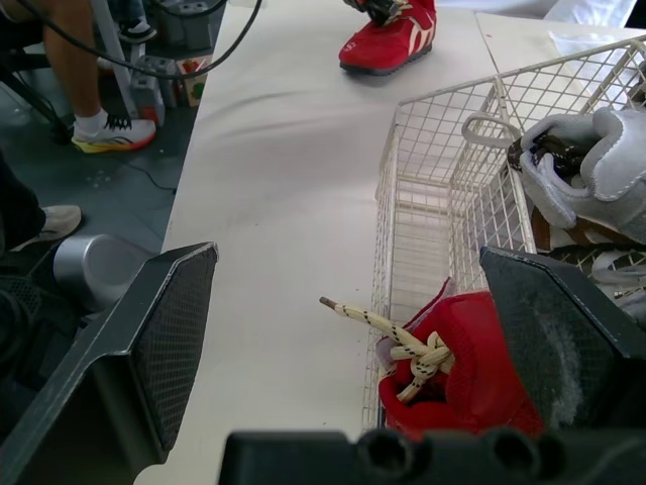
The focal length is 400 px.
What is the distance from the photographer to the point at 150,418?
66 millimetres

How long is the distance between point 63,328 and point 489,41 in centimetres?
63.0

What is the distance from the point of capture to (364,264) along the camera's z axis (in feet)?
1.08

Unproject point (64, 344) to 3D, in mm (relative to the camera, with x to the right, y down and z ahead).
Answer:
(-248, 95, 372)

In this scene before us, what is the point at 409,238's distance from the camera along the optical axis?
347 millimetres

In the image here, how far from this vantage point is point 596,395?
0.202 feet

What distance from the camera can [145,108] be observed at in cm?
126.7

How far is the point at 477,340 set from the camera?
0.12 meters

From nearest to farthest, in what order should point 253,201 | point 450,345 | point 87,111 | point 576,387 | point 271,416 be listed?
point 576,387 < point 450,345 < point 271,416 < point 253,201 < point 87,111

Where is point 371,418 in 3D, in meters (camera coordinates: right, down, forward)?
(0.030, 0.112, 0.252)

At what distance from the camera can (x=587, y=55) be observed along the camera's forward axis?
0.25 m

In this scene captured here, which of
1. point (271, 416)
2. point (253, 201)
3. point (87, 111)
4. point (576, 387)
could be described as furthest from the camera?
point (87, 111)

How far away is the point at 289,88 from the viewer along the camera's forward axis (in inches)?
18.30

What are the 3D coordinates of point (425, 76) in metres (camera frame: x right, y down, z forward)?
(0.127, -0.210, 0.494)

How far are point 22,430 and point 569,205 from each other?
211 mm

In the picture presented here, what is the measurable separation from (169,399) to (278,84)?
1.486ft

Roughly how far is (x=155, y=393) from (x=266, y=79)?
0.47 metres

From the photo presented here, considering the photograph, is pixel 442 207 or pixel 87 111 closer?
pixel 442 207

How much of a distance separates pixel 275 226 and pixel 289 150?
0.10 metres

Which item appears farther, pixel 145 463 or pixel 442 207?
pixel 442 207

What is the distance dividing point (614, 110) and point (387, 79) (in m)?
0.35

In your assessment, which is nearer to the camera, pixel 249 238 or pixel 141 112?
pixel 249 238

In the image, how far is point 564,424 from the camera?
0.07 m
